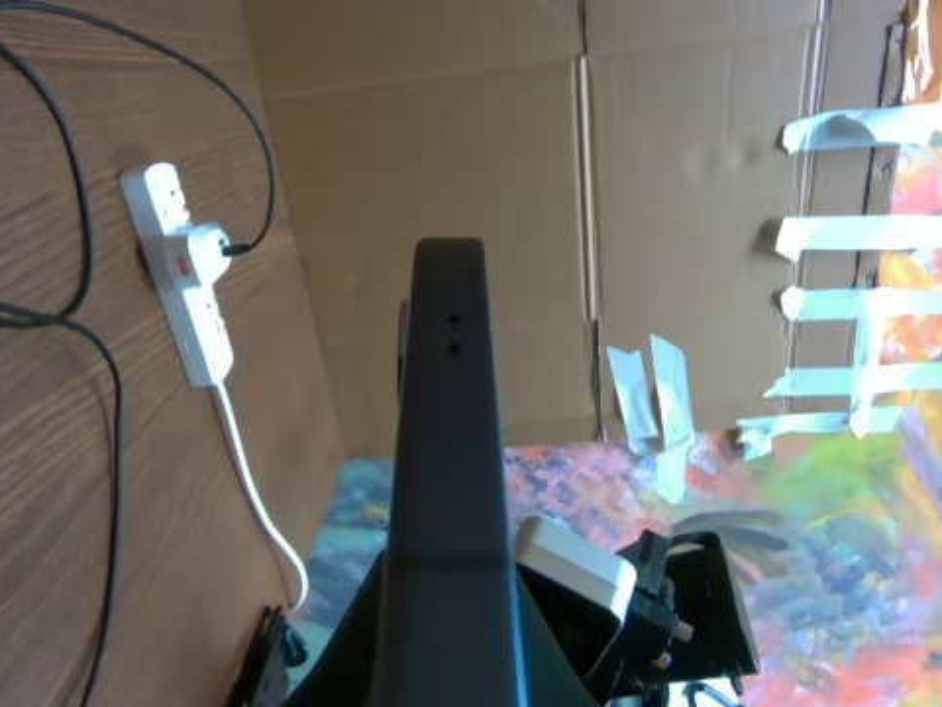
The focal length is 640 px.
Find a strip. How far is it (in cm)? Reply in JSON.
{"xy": [809, 232], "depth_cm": 94.5}
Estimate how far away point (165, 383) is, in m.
0.571
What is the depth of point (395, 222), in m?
0.961
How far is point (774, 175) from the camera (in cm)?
91.3
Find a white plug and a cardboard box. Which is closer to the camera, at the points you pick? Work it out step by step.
White plug: pixel (185, 256), depth ≈ 54.3 cm
Cardboard box: pixel (556, 126), depth ≈ 90.0 cm
Compare the depths: 54.3 < 90.0
Answer: white plug
